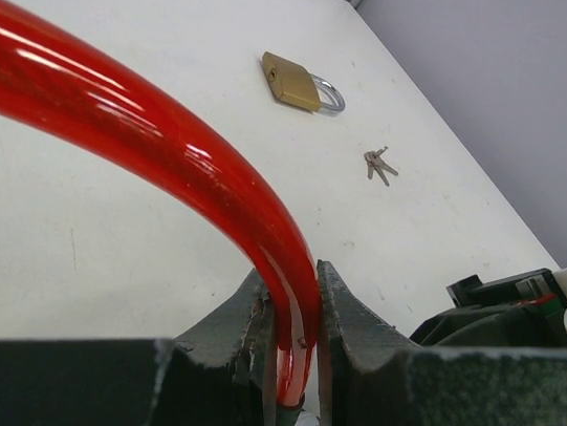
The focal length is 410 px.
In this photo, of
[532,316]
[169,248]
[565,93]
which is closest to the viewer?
[532,316]

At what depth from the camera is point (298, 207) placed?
33.1 centimetres

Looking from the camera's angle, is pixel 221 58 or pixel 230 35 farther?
pixel 230 35

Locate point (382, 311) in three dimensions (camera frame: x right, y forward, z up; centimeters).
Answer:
(7.6, 31.4, -7.6)

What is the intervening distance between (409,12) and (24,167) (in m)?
0.710

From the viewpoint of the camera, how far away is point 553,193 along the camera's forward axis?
23.68 inches

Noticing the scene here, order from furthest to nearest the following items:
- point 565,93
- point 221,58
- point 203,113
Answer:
point 565,93 > point 221,58 > point 203,113

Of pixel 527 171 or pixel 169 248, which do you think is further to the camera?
pixel 527 171

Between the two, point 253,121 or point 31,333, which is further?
point 253,121

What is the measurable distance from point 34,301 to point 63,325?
1.7cm

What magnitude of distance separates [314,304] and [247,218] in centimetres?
3.7

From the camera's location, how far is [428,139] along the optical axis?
583 millimetres

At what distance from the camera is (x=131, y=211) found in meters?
0.246

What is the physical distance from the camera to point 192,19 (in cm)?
41.6

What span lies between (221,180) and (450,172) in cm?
53.7

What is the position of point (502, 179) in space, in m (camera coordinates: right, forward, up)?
(0.354, 0.649, 0.053)

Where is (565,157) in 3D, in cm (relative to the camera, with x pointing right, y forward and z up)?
(41.6, 58.8, 8.1)

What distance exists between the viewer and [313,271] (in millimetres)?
103

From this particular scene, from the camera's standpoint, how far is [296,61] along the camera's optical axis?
0.492 meters

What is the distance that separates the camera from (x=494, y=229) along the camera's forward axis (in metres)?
0.525

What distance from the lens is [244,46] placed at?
44.2 centimetres

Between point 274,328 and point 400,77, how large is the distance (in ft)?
2.178

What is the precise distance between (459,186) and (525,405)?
0.562 m
